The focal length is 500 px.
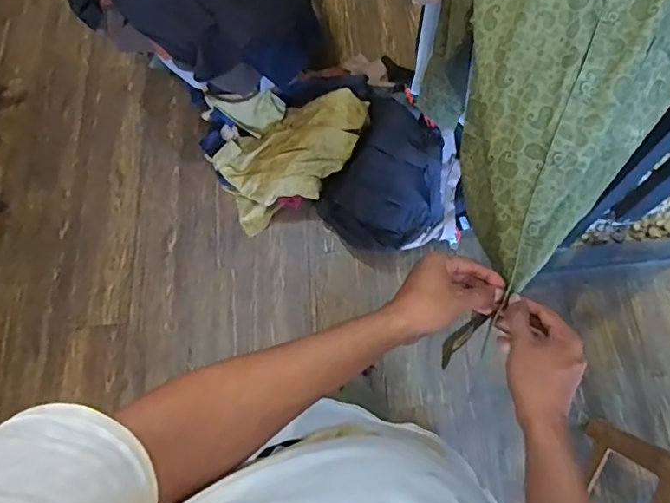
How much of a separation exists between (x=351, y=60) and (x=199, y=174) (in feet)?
2.02

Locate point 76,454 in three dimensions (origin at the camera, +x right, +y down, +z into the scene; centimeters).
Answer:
(-16.4, 12.9, 36.6)

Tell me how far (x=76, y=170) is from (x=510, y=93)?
1.50 metres

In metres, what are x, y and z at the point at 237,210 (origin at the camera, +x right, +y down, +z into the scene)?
(-0.291, -0.133, 1.582)

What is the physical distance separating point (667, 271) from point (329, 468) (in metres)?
1.35

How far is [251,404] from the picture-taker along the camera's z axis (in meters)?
0.44

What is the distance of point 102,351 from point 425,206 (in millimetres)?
975

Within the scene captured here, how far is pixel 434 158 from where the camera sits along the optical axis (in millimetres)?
1311

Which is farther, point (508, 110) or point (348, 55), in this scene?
point (348, 55)

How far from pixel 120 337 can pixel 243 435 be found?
1.20 metres

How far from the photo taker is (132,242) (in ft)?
5.24

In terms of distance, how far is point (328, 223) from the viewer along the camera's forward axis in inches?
58.91

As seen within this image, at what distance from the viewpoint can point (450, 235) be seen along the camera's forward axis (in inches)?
56.22

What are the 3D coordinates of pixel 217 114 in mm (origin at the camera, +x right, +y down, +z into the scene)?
(-357, -434, 1587)

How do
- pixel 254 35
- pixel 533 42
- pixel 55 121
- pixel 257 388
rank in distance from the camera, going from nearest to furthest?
pixel 257 388 → pixel 533 42 → pixel 254 35 → pixel 55 121

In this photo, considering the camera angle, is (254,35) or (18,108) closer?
(254,35)

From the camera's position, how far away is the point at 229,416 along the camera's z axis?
1.419ft

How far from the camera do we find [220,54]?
114.6 centimetres

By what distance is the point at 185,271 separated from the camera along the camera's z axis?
1570 millimetres

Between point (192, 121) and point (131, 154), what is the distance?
21.5 cm

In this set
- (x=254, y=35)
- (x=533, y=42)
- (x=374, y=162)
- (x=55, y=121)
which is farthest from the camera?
(x=55, y=121)

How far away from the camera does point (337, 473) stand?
1.317ft

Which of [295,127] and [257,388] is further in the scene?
[295,127]
